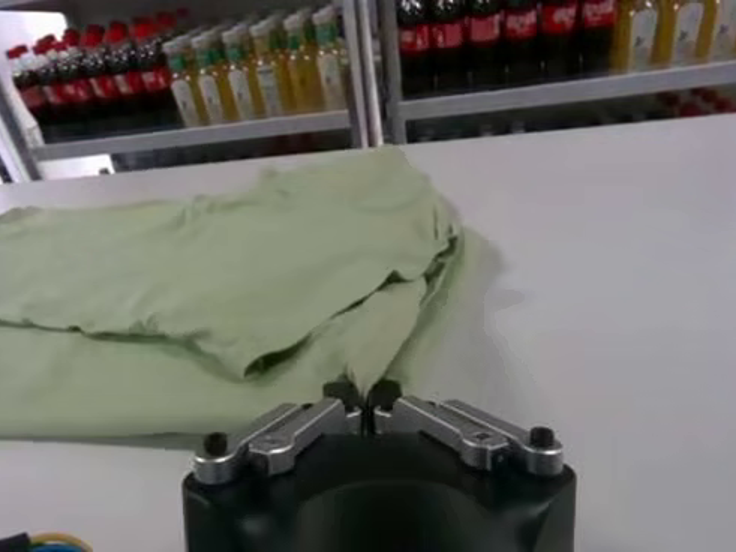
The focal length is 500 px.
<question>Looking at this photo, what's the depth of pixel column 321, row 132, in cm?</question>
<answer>133.9 centimeters</answer>
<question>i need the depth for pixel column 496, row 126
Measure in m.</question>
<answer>1.259 meters</answer>
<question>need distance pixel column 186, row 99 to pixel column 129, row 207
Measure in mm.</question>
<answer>728 millimeters</answer>
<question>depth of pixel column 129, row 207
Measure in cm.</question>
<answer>55.1 centimeters</answer>
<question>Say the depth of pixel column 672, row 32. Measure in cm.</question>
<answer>96.3 centimeters</answer>
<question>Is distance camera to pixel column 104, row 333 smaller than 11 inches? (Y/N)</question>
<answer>N</answer>
